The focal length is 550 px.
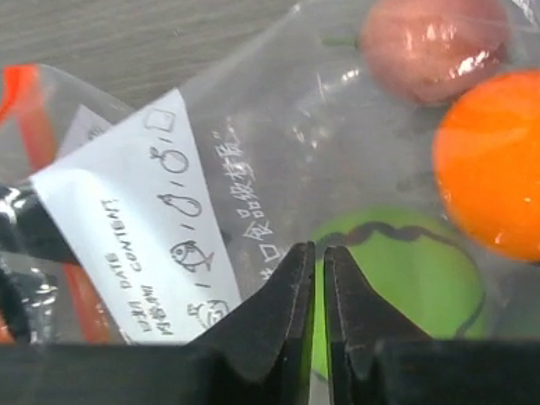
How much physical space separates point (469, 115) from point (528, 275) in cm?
7.9

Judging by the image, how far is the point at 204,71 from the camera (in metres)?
0.317

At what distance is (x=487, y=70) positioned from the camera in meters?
0.223

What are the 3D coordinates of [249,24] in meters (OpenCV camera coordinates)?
(-0.011, -0.101, 0.312)

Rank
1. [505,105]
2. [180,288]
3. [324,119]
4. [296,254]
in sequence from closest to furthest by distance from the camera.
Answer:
[296,254] → [180,288] → [505,105] → [324,119]

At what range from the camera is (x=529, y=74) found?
8.21 inches

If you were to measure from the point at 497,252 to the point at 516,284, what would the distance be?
33mm

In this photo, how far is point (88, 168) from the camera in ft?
0.635

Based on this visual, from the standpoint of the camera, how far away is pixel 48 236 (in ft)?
0.661

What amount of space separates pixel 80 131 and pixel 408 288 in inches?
5.93

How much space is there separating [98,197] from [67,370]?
0.162 m

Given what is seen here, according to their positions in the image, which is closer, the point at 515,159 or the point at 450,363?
the point at 450,363

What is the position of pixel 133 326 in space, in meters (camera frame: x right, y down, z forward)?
(-0.045, 0.041, 0.187)

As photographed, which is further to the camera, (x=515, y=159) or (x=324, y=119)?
(x=324, y=119)

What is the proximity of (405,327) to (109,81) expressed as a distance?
0.982 feet

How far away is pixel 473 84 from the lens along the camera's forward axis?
0.224 m

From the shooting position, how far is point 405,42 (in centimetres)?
23.4

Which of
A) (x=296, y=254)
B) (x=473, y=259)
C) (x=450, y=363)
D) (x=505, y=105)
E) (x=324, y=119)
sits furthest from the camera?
(x=324, y=119)

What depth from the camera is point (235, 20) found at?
31.5 cm

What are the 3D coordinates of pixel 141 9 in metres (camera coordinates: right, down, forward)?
(-0.078, -0.118, 0.340)

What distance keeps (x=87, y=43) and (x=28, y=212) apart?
7.32 inches

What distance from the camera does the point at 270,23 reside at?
1.006 feet
